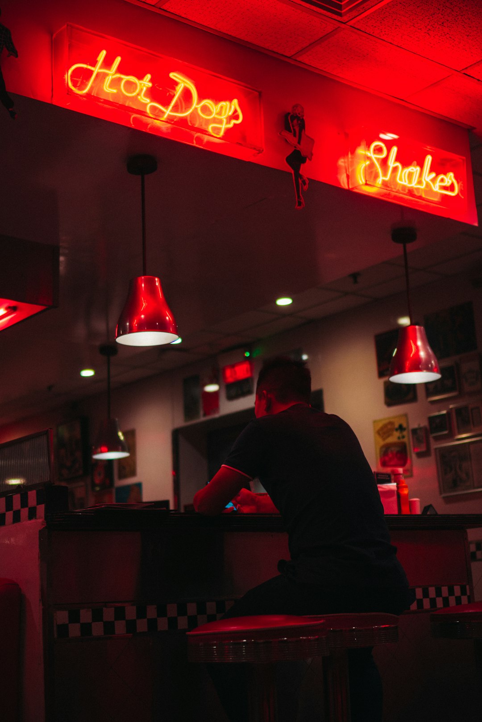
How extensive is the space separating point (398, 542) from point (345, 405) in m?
3.64

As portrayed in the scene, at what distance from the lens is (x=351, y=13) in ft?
11.7

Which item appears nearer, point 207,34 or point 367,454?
point 207,34

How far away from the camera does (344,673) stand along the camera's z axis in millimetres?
2477

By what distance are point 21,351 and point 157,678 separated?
4.20 m

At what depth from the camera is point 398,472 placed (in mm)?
4387

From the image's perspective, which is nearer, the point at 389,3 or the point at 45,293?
the point at 389,3

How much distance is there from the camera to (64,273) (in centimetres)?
504

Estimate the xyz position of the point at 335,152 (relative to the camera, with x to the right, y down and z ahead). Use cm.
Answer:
(47, -104, 411)

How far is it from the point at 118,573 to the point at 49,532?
1.00 ft

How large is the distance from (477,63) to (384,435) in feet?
12.1

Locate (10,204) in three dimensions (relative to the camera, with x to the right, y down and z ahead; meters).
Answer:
(-1.13, -0.77, 4.04)

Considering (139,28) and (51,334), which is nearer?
(139,28)

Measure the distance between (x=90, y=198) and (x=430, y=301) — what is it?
368 centimetres

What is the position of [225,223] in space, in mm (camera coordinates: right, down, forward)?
(-85, -735, 4414)

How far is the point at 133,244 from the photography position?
183 inches

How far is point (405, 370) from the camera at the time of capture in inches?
187

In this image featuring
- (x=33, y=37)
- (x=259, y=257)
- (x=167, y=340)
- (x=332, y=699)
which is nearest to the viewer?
(x=332, y=699)

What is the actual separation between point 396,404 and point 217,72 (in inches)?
155

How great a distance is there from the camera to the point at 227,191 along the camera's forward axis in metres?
4.02

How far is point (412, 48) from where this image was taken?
3.84m

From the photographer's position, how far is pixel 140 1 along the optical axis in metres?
3.43

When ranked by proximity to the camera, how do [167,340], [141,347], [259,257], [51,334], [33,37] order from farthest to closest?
[141,347]
[51,334]
[259,257]
[167,340]
[33,37]
